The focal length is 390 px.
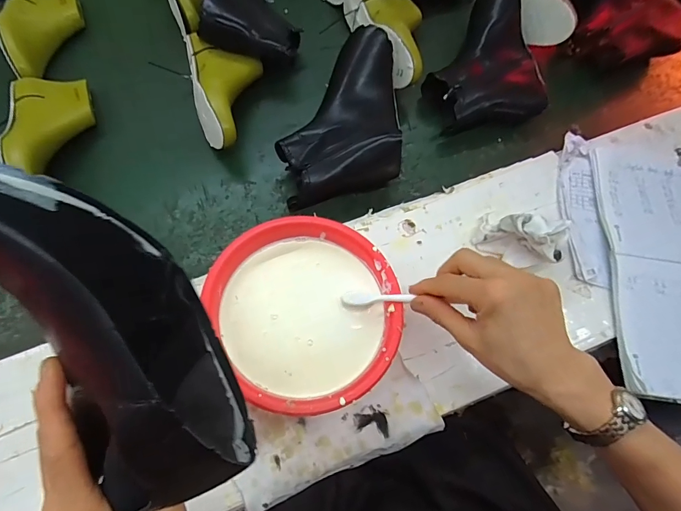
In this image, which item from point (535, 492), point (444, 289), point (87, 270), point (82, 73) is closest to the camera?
point (87, 270)

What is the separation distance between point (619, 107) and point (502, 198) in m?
0.29

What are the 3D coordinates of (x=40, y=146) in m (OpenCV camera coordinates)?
(-0.420, -0.152, 0.513)

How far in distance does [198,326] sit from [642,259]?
498 millimetres

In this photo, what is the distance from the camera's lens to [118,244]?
0.26 meters

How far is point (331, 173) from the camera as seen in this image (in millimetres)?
508

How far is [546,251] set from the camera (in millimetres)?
444

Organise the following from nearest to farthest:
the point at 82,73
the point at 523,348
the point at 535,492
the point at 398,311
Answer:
the point at 523,348, the point at 398,311, the point at 535,492, the point at 82,73

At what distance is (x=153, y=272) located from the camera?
25.8 cm

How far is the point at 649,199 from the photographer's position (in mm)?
530

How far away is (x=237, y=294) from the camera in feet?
1.31

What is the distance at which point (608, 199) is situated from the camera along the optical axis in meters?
0.52

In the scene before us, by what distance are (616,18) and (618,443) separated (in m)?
0.67

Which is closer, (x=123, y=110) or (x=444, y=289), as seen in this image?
(x=444, y=289)

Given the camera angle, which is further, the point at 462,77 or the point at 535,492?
the point at 462,77

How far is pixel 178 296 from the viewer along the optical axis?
258 mm

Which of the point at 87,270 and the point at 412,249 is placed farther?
the point at 412,249

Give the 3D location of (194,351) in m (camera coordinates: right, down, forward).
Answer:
(-0.100, 0.065, 0.259)

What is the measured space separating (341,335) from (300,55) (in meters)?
0.53

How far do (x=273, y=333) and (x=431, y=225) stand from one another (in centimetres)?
24.5

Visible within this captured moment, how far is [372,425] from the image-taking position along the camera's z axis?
403 mm

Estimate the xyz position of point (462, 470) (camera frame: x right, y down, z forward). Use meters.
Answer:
(0.134, 0.241, 0.449)

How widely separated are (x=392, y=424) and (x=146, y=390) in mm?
295
